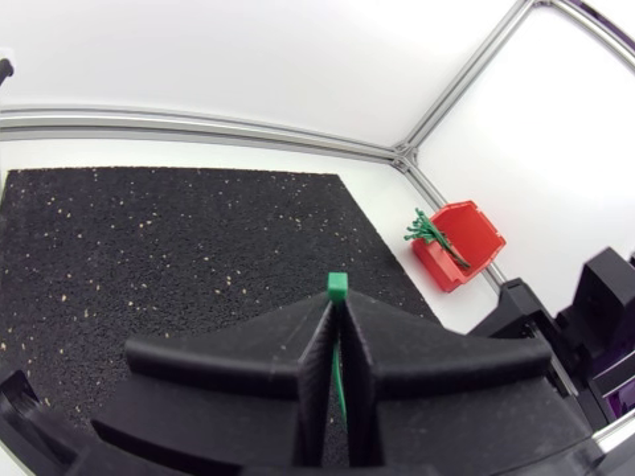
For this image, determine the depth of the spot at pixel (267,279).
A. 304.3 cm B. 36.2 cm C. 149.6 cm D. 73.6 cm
B.
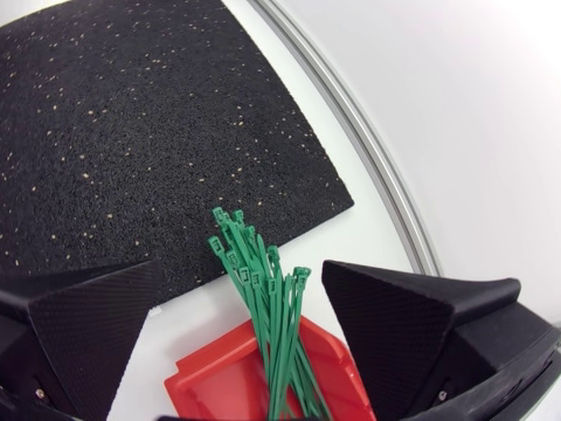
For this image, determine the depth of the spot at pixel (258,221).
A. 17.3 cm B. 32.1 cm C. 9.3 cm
B.
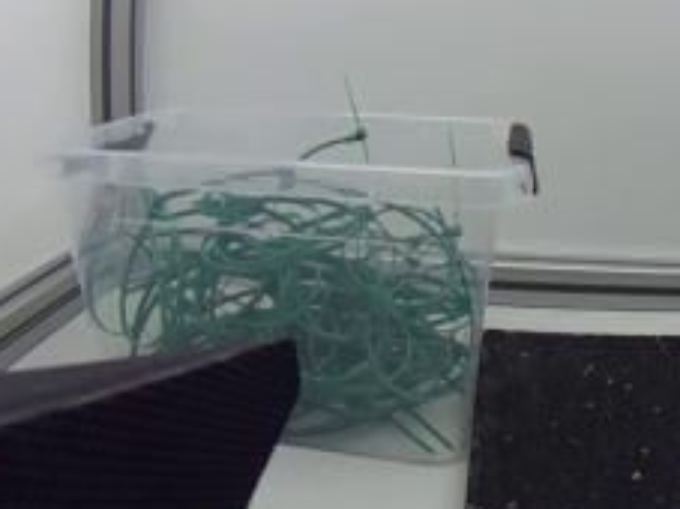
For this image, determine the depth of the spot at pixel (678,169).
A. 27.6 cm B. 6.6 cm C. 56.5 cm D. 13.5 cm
C.
